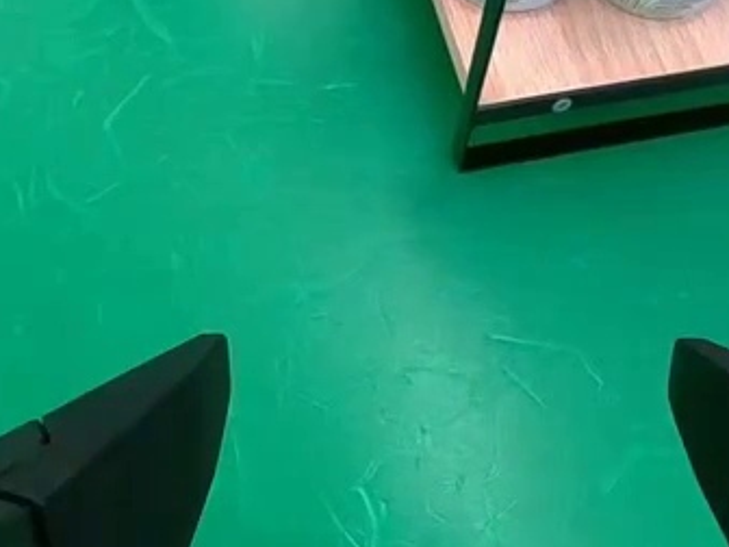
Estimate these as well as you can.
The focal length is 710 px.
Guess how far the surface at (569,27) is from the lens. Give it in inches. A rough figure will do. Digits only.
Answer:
11
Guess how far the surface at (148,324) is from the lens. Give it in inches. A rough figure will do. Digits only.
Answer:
11
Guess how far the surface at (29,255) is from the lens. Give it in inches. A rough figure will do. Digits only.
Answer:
11
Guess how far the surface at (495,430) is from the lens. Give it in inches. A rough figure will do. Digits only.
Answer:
10
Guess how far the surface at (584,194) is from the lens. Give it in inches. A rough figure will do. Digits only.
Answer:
12
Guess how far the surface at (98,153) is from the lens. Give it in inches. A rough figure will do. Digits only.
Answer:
12
